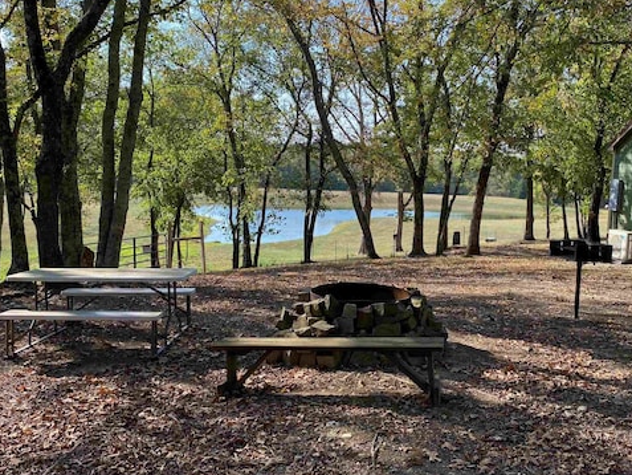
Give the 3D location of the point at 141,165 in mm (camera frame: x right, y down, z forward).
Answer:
(-7031, -2913, 24507)

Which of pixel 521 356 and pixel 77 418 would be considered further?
pixel 521 356

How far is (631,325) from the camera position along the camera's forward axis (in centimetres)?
692

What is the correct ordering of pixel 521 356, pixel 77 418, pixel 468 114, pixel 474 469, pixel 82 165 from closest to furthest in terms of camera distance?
pixel 474 469 → pixel 77 418 → pixel 521 356 → pixel 468 114 → pixel 82 165

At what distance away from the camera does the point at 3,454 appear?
3864 mm

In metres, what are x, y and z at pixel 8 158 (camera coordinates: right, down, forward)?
(-4.73, -1.22, 9.50)

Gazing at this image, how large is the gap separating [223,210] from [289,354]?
22041 millimetres

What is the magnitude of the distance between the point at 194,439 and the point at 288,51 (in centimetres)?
1967

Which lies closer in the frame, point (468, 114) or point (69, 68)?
point (69, 68)

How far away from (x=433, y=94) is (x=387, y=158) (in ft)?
10.7

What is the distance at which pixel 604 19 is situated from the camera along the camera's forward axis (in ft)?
24.7

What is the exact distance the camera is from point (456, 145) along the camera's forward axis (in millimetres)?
17775

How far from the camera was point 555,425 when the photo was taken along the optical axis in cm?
408

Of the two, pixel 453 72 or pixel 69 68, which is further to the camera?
pixel 453 72

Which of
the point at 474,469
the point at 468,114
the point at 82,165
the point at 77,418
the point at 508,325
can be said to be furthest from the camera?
the point at 82,165

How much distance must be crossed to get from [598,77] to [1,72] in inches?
647

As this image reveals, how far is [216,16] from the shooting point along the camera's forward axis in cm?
2125

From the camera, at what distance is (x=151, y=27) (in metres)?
12.2

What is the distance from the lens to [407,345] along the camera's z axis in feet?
14.4

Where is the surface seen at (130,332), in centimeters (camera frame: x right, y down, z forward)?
(-203, 104, 670)

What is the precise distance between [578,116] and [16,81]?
53.0 ft

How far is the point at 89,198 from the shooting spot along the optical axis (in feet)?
83.0

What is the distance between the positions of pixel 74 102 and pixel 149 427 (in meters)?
7.72
